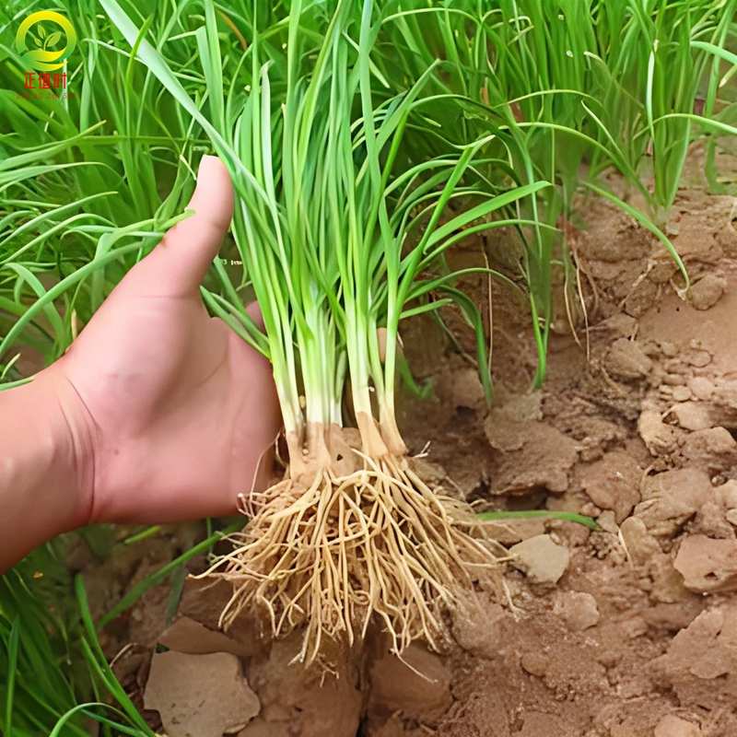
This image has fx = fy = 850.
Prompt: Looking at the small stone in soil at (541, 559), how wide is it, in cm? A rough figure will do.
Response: 3 cm.

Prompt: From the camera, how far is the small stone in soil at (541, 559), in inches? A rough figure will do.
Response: 15 in.

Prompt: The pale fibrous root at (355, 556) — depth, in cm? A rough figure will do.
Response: 34 cm.

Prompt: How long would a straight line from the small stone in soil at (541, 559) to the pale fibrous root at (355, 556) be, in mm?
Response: 92 mm.

